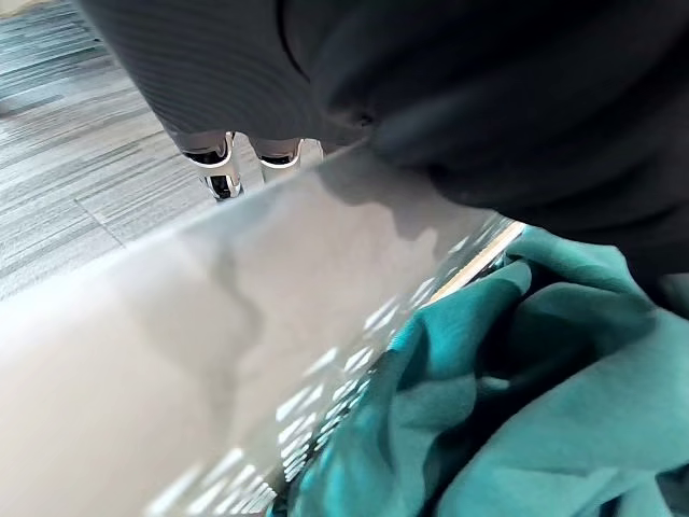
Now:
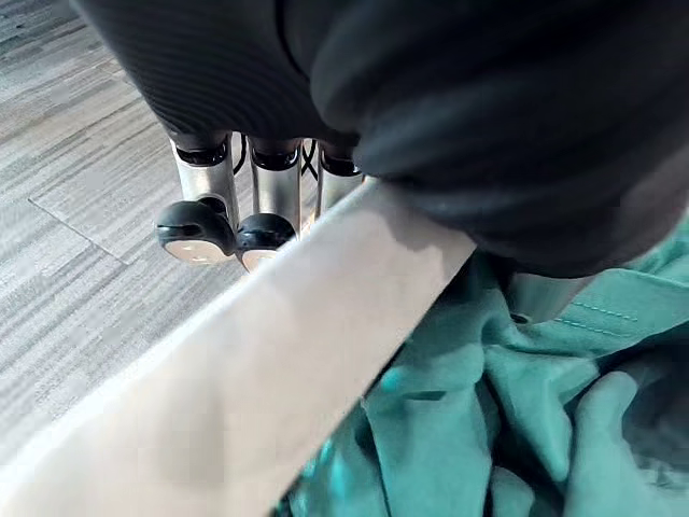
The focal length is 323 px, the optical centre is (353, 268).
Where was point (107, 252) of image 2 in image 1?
hidden
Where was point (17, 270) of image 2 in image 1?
[50, 266]
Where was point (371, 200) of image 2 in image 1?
moved
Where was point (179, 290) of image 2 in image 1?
hidden
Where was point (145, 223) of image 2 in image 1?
hidden
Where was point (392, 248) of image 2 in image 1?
moved
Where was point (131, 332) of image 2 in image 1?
hidden
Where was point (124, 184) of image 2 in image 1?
[166, 196]
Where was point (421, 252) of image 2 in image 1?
moved
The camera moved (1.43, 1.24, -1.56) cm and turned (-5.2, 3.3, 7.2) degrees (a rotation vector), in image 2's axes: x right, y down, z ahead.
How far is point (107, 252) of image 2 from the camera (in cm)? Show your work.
Match in image 1: hidden, so can't triangulate
Depth ≈ 65.5 cm
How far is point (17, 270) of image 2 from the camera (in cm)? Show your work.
Match in image 1: (50, 266)
Lens distortion: small
With the camera's turn undone = (50, 266) rotated by (5.2, -3.3, -7.2) degrees = (14, 277)
Disparity in y = 277 - 270 = 7 px, too small to triangulate
Depth ≈ 61.1 cm
